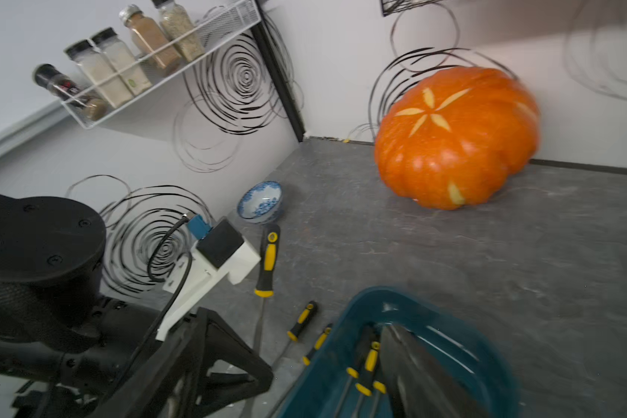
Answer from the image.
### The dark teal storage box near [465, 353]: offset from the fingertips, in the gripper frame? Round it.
It's 19 cm right, 18 cm down and 11 cm forward.

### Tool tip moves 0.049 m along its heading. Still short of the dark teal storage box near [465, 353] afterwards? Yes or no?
yes

